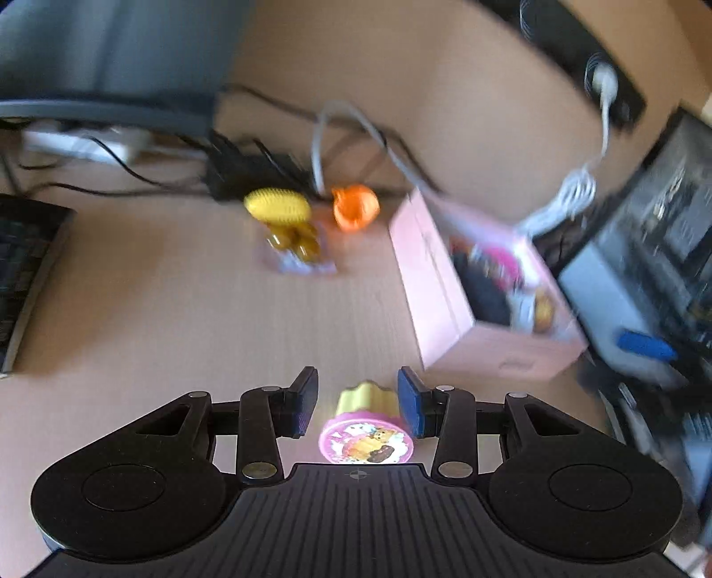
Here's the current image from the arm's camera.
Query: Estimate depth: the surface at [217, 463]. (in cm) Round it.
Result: Around 17cm.
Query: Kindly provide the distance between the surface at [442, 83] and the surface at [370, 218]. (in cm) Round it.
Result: 20cm
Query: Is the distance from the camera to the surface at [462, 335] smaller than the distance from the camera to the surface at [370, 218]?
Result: Yes.
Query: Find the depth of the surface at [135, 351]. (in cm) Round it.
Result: The depth is 19cm.
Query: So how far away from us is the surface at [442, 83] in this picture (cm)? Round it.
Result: The depth is 34cm.
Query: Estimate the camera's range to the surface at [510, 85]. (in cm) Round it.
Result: Close to 33cm.
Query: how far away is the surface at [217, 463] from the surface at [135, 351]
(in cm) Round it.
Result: Roughly 9cm.
